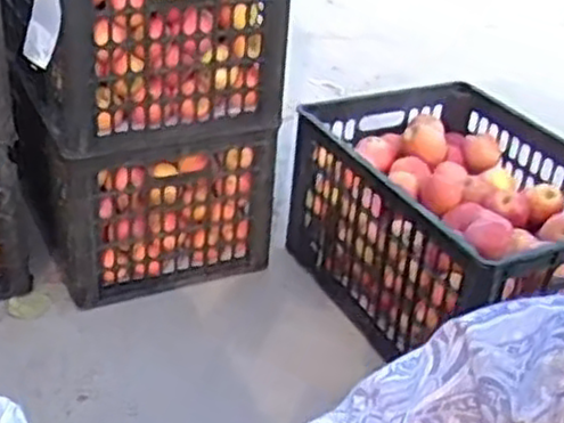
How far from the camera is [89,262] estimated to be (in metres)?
1.259

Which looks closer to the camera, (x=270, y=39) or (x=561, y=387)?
(x=561, y=387)

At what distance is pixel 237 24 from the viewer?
118.3cm

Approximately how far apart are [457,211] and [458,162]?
19.0 cm

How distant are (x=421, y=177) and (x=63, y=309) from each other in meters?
0.593

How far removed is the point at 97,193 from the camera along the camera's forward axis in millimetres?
1217

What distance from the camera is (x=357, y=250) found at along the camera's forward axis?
50.20 inches

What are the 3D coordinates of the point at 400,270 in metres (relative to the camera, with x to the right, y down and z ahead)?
(0.166, 0.083, 1.168)

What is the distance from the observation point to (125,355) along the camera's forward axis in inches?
47.94

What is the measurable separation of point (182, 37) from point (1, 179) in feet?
1.118

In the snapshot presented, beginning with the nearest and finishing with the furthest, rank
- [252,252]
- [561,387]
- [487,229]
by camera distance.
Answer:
[561,387]
[487,229]
[252,252]

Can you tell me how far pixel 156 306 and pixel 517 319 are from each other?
997 millimetres

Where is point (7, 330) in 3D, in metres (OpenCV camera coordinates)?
(-0.415, 0.179, 1.221)

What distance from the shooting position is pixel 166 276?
1353 millimetres

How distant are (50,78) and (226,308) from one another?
47.1 centimetres

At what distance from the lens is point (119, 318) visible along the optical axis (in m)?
1.271

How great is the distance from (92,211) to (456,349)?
90.8 centimetres

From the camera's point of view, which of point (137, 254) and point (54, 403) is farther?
point (137, 254)

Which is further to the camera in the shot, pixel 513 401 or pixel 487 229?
pixel 487 229

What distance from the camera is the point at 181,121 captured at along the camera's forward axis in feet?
3.995

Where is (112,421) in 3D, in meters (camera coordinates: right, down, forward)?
(-0.233, 0.288, 1.114)

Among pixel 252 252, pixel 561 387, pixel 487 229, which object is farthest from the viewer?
pixel 252 252

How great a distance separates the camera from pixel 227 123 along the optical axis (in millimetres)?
1213
